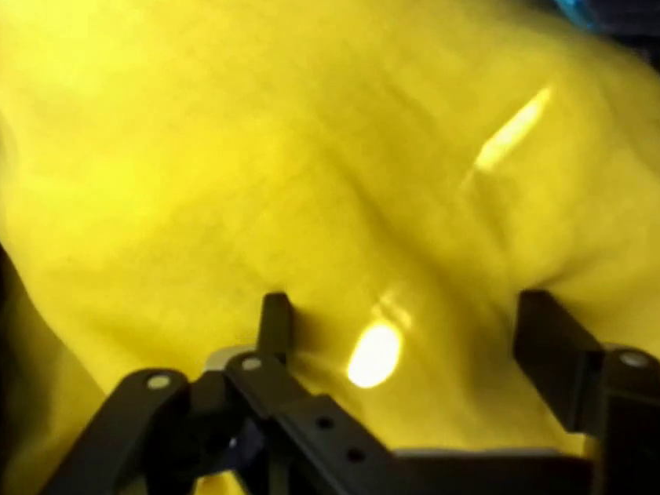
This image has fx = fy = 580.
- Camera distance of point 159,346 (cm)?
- approximately 16.4 centimeters
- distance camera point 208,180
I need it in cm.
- approximately 16.8 centimeters
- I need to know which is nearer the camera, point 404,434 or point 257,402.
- point 257,402
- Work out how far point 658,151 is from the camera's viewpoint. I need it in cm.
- approximately 15.4 centimeters
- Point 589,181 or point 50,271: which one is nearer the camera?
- point 589,181
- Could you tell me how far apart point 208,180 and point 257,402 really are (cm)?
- approximately 8.2 centimeters
